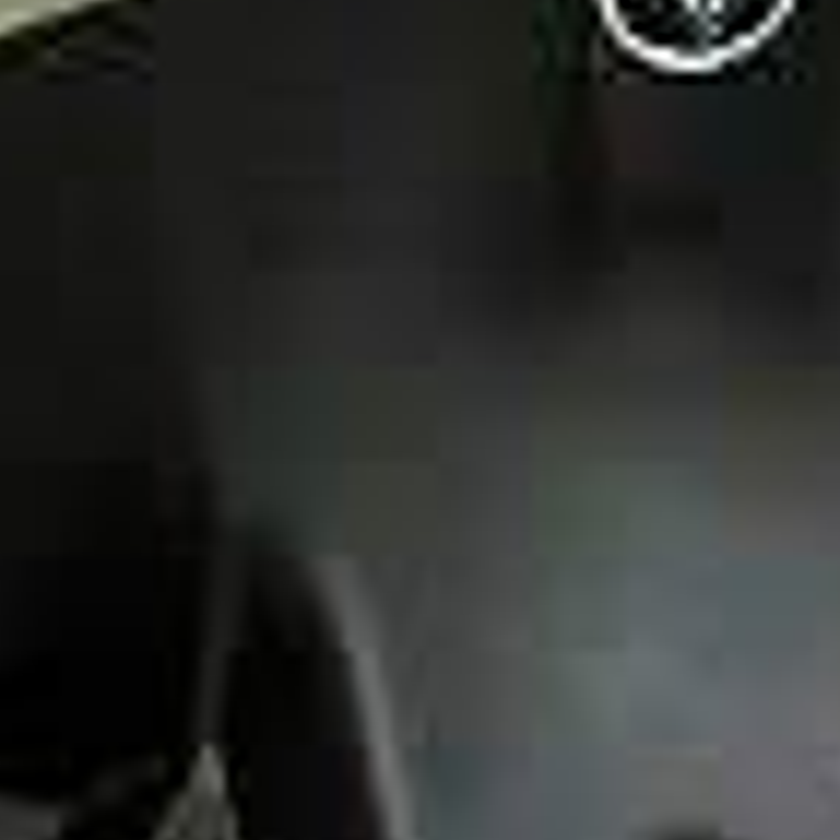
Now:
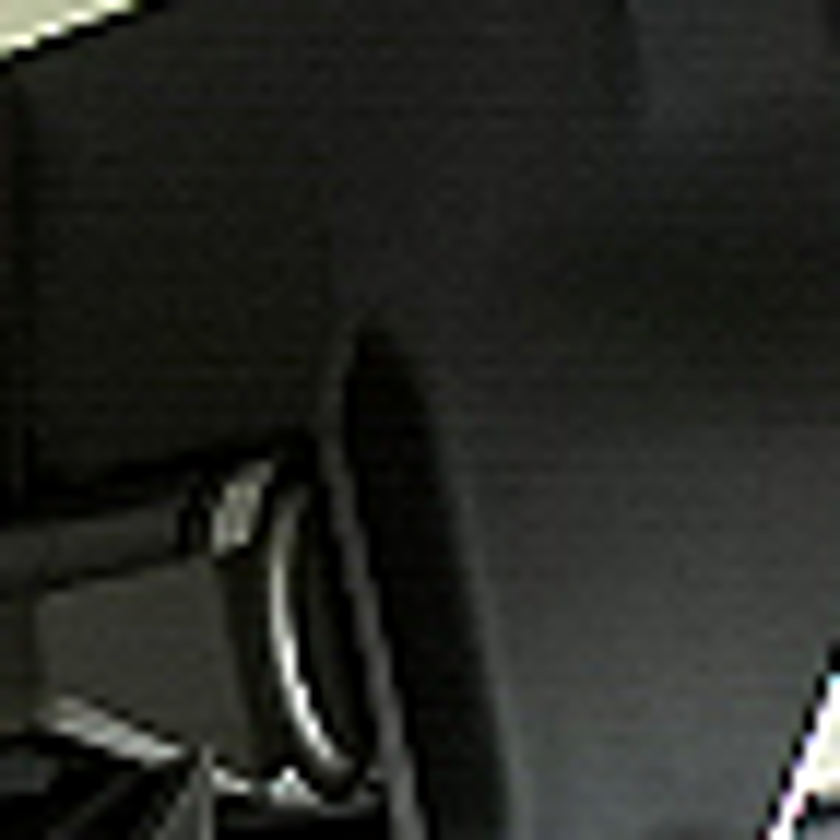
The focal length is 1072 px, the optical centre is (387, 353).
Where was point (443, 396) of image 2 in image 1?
[360, 663]
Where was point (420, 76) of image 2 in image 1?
[321, 215]
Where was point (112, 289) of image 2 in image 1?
out of view
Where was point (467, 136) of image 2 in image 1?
[387, 301]
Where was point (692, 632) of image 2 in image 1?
out of view
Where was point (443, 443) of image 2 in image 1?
[361, 729]
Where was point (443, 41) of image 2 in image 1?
[353, 166]
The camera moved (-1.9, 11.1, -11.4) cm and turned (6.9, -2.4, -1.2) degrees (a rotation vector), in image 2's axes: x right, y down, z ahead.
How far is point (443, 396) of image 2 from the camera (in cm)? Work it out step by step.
Match in image 1: (360, 663)
Lens distortion: small
With the camera's turn undone = (360, 663) rotated by (-6.9, 2.4, 1.2) degrees = (397, 808)
Disparity in y = 808 - 396 = 412 px
Pixels from centre = 808 - 353 = 455 px
Depth = (focal length × move down - pixels from centre × move ahead) / disparity = (1072 × 11.1 - 455 × (-11.4)) / 412 = (11899.2 - (-5187)) / 412 = 17086.2 / 412 = 41.5 cm
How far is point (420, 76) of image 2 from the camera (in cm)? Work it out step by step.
Match in image 1: (321, 215)
Lens distortion: small
With the camera's turn undone = (321, 215) rotated by (-6.9, 2.4, 1.2) degrees = (368, 344)
Disparity in y = 344 - 76 = 268 px
Pixels from centre = 344 - 353 = -9 px
Depth = (focal length × move down - pixels from centre × move ahead) / disparity = (1072 × 11.1 - (-9) × (-11.4)) / 268 = (11899.2 - 102.6) / 268 = 11796.6 / 268 = 44.0 cm
